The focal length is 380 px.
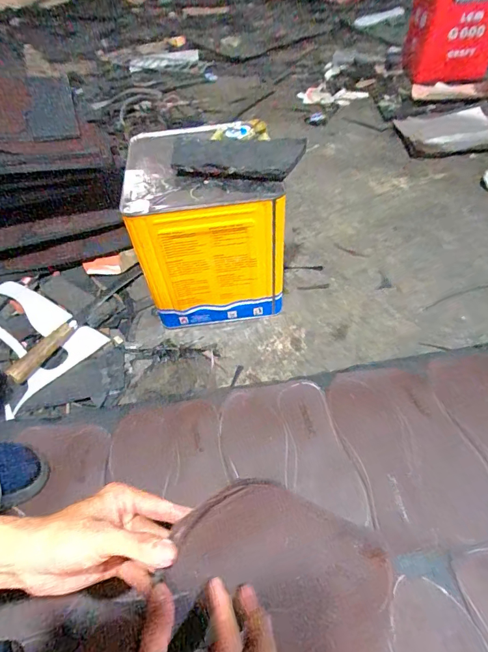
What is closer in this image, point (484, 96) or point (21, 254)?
point (21, 254)

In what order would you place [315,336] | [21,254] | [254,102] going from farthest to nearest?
[254,102], [21,254], [315,336]

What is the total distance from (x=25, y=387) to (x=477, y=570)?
70.0 centimetres

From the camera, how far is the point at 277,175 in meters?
0.534

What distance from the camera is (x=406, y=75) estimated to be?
1.247 metres

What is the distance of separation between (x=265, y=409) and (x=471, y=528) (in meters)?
0.295

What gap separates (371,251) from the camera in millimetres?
799

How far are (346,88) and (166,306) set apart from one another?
41.72 inches

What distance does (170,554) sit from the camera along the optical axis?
301 millimetres

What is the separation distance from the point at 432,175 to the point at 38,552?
3.463 feet

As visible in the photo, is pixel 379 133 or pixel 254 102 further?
pixel 254 102

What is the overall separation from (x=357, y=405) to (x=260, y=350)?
0.190 metres

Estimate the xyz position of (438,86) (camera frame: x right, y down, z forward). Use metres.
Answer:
(0.571, -0.702, 1.100)

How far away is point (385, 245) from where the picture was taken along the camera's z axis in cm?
80.5

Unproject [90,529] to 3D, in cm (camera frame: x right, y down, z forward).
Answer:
(-12.5, 16.5, 30.6)

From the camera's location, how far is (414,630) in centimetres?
40.1

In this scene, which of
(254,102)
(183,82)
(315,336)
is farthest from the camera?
(183,82)

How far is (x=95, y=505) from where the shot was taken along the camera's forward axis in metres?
0.326

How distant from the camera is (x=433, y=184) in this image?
0.916 meters

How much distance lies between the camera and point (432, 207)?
2.837 feet

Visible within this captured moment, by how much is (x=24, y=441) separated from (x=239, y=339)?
37.5cm

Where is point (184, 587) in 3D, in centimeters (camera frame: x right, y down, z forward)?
(-4.7, 20.8, 30.1)

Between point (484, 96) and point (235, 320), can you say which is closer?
point (235, 320)
